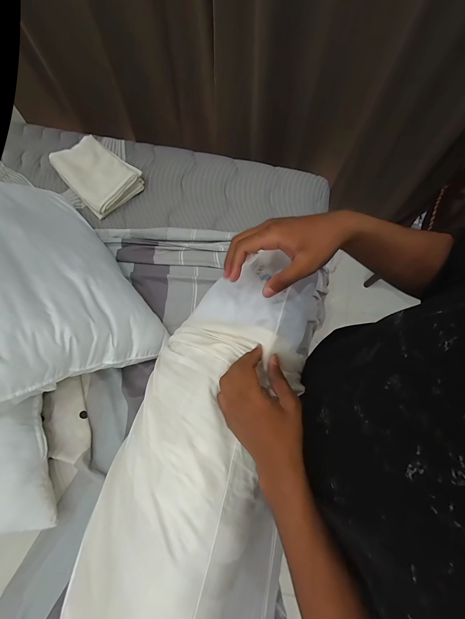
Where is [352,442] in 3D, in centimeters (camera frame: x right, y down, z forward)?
(10.1, 11.2, 22.4)

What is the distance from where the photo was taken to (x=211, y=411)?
31.9cm

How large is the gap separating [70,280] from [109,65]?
121.2 cm

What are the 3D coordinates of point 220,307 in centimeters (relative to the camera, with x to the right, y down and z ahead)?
(-1.8, -0.3, 39.7)

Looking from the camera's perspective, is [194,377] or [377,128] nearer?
[194,377]

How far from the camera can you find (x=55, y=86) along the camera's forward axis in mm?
1164

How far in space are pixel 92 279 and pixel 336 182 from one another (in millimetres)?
1168

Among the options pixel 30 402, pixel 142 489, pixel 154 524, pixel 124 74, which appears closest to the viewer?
pixel 154 524

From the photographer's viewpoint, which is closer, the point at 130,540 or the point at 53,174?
the point at 130,540

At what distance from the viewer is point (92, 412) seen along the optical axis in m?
0.625

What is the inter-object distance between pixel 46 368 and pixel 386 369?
18.77 inches

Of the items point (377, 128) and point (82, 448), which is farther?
point (377, 128)

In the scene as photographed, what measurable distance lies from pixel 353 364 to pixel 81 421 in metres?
0.616

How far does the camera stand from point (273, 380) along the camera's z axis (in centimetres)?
29.9

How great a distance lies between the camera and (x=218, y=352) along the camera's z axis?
0.356 meters

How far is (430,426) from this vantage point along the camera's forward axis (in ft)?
0.522

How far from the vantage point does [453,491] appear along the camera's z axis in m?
0.136

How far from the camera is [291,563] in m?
0.257

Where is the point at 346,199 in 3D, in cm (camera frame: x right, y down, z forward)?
(58.0, -55.9, 135.0)

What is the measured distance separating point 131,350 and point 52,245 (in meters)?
0.268

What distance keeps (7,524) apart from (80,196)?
0.821 m

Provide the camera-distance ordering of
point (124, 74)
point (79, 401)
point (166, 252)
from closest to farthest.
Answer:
point (79, 401), point (166, 252), point (124, 74)

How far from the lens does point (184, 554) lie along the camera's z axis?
0.871ft
